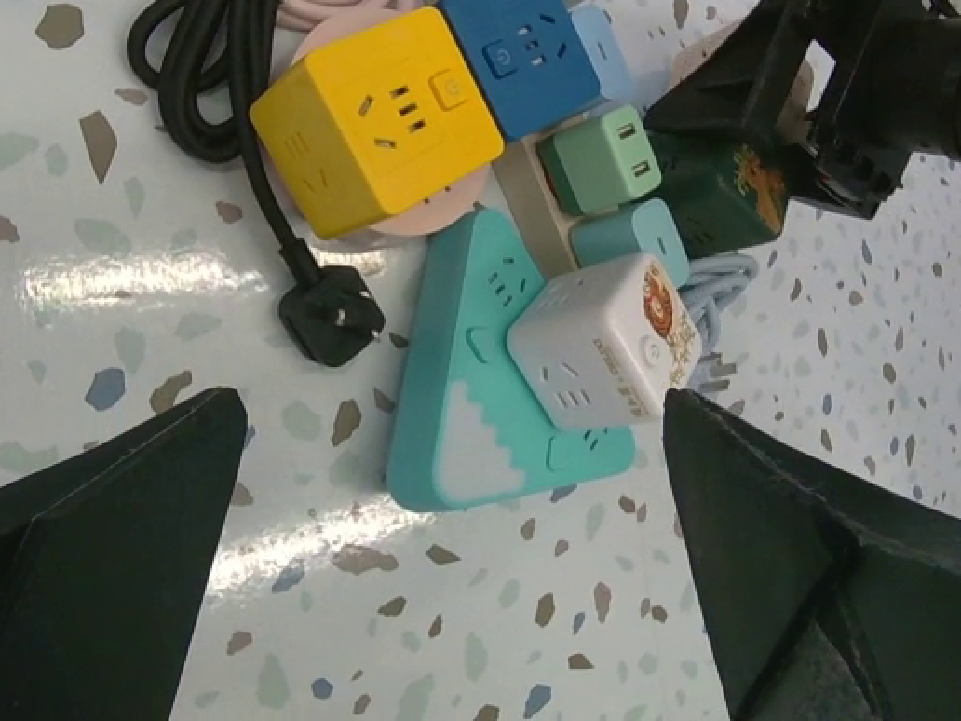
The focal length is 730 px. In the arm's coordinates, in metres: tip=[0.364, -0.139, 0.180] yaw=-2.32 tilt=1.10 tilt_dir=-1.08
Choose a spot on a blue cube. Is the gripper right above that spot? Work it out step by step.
Blue cube: at (509, 21)
Spot straight below the gripper: (229, 401)
Error right in the picture ≈ 0.072 m
Error up in the picture ≈ 0.143 m
Picture right, in the arm's axes = (cos(yaw), sin(yaw)) = (cos(-2.32), sin(-2.32)) = (-0.681, -0.732)
Picture up, in the arm's axes = (-sin(yaw), cos(yaw)) = (0.732, -0.681)
Move = error right × picture right + error up × picture up = 0.072 × (-0.681, -0.732) + 0.143 × (0.732, -0.681) = (0.056, -0.150) m
New position = tip + move = (0.364, -0.139) + (0.056, -0.150) = (0.420, -0.289) m
Length of the move = √(0.056² + (-0.150)²) = 0.160 m
Lined up (within 0.02 m)? 0.160 ≥ 0.02, so no
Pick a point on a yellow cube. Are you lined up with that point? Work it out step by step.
Yellow cube: at (377, 120)
Spot straight below the gripper: (229, 401)
Error right in the picture ≈ 0.019 m
Error up in the picture ≈ 0.091 m
Picture right, in the arm's axes = (cos(yaw), sin(yaw)) = (cos(-2.32), sin(-2.32)) = (-0.681, -0.732)
Picture up, in the arm's axes = (-sin(yaw), cos(yaw)) = (0.732, -0.681)
Move = error right × picture right + error up × picture up = 0.019 × (-0.681, -0.732) + 0.091 × (0.732, -0.681) = (0.054, -0.076) m
New position = tip + move = (0.364, -0.139) + (0.054, -0.076) = (0.418, -0.215) m
Length of the move = √(0.054² + (-0.076)²) = 0.093 m
Lined up (within 0.02 m)? 0.093 ≥ 0.02, so no
